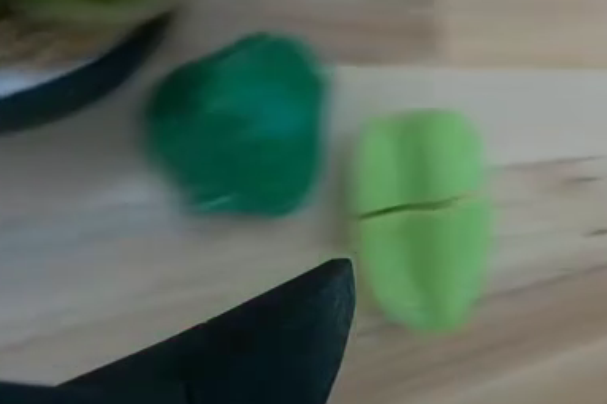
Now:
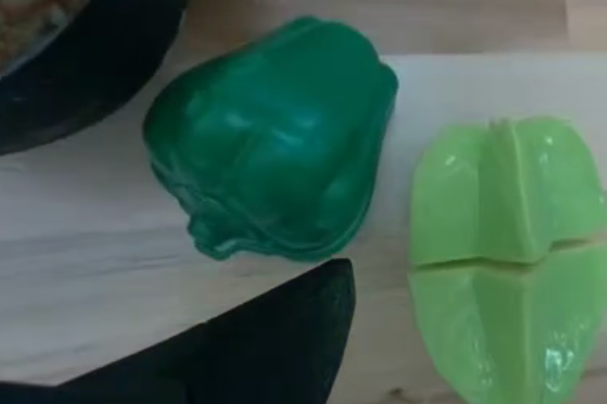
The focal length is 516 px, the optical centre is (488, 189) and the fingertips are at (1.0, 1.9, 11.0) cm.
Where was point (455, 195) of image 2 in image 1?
[387, 163]
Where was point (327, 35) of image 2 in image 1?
[282, 50]
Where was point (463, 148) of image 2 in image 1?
[388, 132]
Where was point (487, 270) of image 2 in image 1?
[415, 212]
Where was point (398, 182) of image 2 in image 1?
[333, 158]
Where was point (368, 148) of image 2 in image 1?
[313, 133]
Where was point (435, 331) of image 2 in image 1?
[376, 263]
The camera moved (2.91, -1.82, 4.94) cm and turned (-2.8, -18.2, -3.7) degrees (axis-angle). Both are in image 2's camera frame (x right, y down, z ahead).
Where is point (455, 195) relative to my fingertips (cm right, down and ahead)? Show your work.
Same point in image 1: (387, 163)
Lens distortion: small
With the camera's turn undone = (387, 163) rotated by (2.8, 18.2, 3.7) degrees = (555, 137)
Shift in x = 555 - 455 = 100 px
Pixels from centre = 555 - 488 = 67 px
Depth = (focal length · move right - pixels from centre · move ahead) / shift = (516 · 2.91 - 67 · 4.94) / 100 = (1501.56 - 330.98) / 100 = 1170.58 / 100 = 11.7 cm
Right of the camera = (x - centre x) · depth / focal length = (455 - 488) · 11.7 / 516 = -0.7 cm
Down from the camera = (y - centre y) · depth / focal length = (195 - 189) · 11.7 / 516 = 0.1 cm
From the fingertips = (right, down, depth) - fingertips = (-0.7, 0.1, 11.7) - (1.0, 1.9, 11.0) = (-1.7, -1.8, 0.7) cm
If I closed now, would that point be between the fingertips? maybe
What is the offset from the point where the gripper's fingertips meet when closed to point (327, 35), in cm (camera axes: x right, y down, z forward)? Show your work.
Same point in image 1: (282, 50)
Lens distortion: small
With the camera's turn undone = (282, 50) rotated by (2.8, 18.2, 3.7) degrees = (464, 26)
Shift in x = 464 - 327 = 137 px
Pixels from centre = 464 - 488 = -24 px
Depth = (focal length · move right - pixels from centre · move ahead) / shift = (516 · 2.91 - (-24) · 4.94) / 137 = (1501.56 - (-118.56)) / 137 = 1620.12 / 137 = 11.8 cm
Right of the camera = (x - centre x) · depth / focal length = (327 - 488) · 11.8 / 516 = -3.7 cm
Down from the camera = (y - centre y) · depth / focal length = (35 - 189) · 11.8 / 516 = -3.5 cm
From the fingertips = (right, down, depth) - fingertips = (-3.7, -3.5, 11.8) - (1.0, 1.9, 11.0) = (-4.7, -5.4, 0.8) cm
If I closed now, would that point be between the fingertips? no
